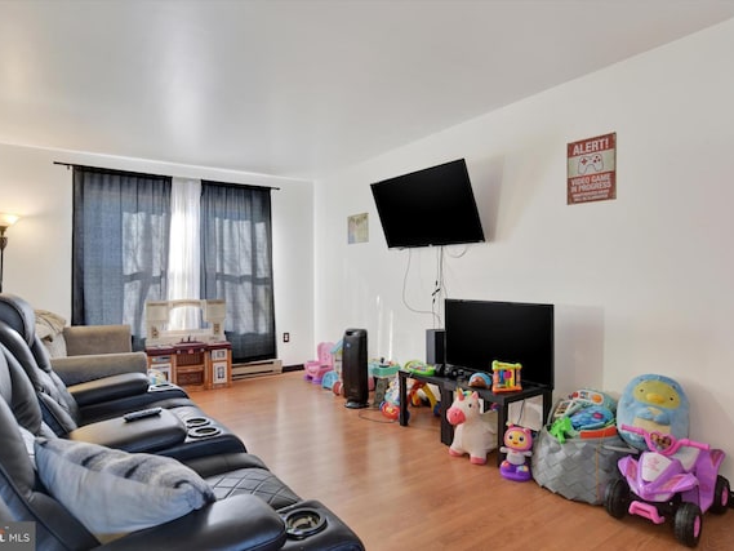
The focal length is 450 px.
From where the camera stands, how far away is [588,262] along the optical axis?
2915 millimetres

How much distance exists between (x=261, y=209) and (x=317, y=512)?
4727mm

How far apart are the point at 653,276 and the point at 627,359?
0.51 meters

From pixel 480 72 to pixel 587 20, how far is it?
0.69 meters

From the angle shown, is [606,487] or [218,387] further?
[218,387]

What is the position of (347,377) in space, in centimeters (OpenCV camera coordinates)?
(-19, 97, 428)

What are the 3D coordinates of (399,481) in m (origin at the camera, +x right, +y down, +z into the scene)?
(0.19, 1.21, 2.64)

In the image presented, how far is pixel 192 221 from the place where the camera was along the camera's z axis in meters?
5.15

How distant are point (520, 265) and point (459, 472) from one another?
4.98 ft

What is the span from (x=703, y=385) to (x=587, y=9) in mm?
2004

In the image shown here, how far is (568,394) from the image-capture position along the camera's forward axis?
9.86 ft

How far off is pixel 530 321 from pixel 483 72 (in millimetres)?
1630

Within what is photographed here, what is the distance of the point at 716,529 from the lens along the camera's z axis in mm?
2157

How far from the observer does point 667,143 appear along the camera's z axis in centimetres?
255

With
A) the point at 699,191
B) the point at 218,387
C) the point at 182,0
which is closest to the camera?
the point at 182,0

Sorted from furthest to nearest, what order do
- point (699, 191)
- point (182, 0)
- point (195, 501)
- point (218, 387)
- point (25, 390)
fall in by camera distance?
point (218, 387), point (699, 191), point (182, 0), point (25, 390), point (195, 501)

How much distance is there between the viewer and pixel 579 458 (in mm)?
2432

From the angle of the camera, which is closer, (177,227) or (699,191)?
(699,191)

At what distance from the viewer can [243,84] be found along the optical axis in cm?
297

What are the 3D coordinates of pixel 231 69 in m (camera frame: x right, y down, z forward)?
(-0.83, -1.27, 2.74)

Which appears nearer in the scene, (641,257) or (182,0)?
(182,0)

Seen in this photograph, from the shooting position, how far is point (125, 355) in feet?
10.4

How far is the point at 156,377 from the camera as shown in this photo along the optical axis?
12.4ft
